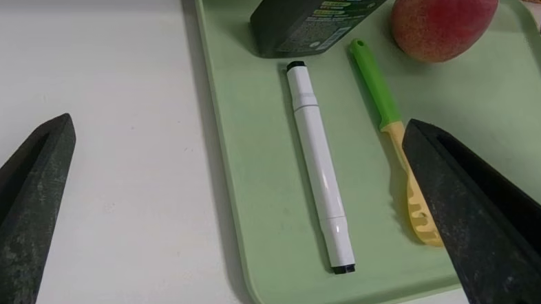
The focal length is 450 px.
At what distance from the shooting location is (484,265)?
96mm

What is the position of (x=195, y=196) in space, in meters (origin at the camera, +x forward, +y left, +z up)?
(0.280, 0.049, -0.028)

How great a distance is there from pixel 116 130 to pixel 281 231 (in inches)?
4.97

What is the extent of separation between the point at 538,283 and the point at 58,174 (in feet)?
0.327

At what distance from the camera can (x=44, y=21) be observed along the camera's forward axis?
0.872 ft

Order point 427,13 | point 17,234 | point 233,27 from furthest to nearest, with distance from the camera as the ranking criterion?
point 427,13
point 233,27
point 17,234

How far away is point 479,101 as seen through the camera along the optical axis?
442 millimetres

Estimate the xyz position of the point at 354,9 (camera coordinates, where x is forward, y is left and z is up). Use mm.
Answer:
(297, -53, 92)

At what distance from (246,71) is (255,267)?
14.0cm

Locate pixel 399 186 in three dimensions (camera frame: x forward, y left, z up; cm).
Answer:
(36.1, -9.7, -2.6)

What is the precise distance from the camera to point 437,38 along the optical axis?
0.373 meters

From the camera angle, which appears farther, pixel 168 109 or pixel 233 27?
pixel 233 27

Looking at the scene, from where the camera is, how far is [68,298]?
0.747 feet

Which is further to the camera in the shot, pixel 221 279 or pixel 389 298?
pixel 389 298

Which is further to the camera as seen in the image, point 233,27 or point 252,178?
point 233,27

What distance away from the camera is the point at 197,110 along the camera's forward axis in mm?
300

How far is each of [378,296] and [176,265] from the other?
0.475 ft

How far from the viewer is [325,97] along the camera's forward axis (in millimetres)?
354

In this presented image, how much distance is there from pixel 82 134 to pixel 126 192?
45mm

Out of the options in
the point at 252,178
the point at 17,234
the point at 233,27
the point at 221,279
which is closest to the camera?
the point at 17,234

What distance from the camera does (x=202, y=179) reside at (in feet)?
0.937

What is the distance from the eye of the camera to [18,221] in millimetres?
76

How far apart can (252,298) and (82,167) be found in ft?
0.422
